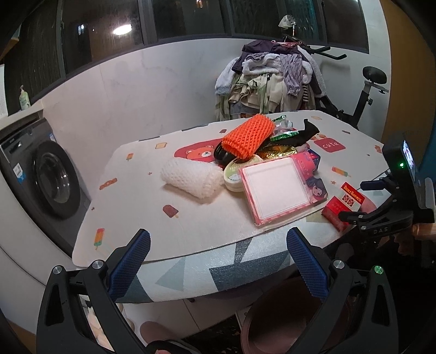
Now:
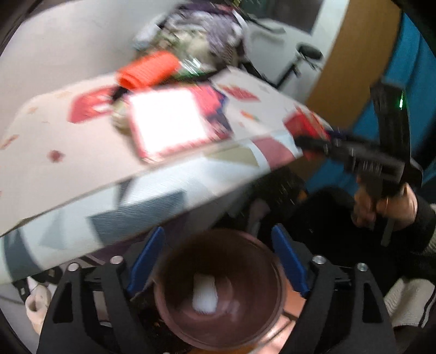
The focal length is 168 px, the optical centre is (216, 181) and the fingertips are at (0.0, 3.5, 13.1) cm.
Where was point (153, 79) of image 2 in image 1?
[256, 147]
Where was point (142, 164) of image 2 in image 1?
[256, 228]
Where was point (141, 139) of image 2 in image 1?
[255, 207]
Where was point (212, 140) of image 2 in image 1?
[312, 203]
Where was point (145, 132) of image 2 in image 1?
[258, 202]
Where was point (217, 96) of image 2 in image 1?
[312, 160]
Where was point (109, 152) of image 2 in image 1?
[225, 213]
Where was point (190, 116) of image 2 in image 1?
[294, 183]
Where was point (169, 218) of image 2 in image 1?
[275, 272]
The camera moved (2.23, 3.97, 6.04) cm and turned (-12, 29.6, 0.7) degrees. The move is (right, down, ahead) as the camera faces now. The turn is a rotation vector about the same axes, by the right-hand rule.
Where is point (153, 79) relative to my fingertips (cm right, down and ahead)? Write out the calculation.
In image 1: (256, 147)
Lens distortion: too large to triangulate
Depth ≈ 23.8 cm
Right of the camera ≈ -11.1 cm
Down from the camera ≈ -17.6 cm
From the fingertips = (right, down, depth) - fingertips = (-11.1, -17.6, 23.8) - (0.0, 3.5, 13.1) = (-11.1, -21.1, 10.7) cm
Is that point where the fingertips would close? no
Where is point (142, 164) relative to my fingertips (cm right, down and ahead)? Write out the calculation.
In image 1: (256, 228)
Lens distortion: too large to triangulate
Depth ≈ 20.1 cm
Right of the camera ≈ -9.6 cm
Down from the camera ≈ -2.1 cm
From the fingertips = (right, down, depth) - fingertips = (-9.6, -2.1, 20.1) - (0.0, 3.5, 13.1) = (-9.6, -5.6, 7.0) cm
Is that point where the fingertips would close? no
